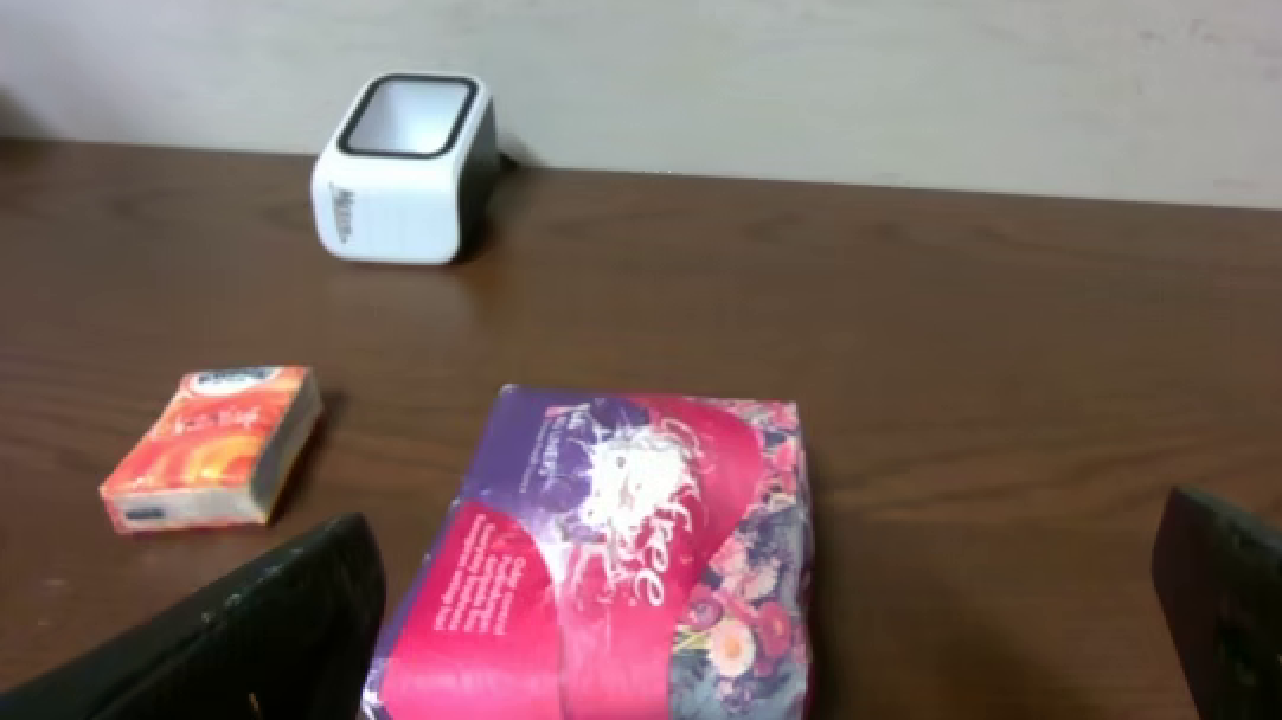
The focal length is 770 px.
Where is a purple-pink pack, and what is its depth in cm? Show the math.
Location: (614, 555)
Edges: (427, 553), (811, 553)
Apparent span = 811 − 427 = 384 px
Physical span ≈ 11.5 cm
Distance from the camera = focal length × physical span / apparent span = 770 × 11.5 / 384 = 23.1 cm
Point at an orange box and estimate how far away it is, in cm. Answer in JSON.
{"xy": [214, 444], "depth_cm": 29.1}
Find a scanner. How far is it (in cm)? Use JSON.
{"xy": [406, 166], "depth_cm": 43.8}
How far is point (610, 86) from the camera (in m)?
0.56
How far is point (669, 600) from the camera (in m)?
0.21
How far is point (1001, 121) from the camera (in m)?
0.57
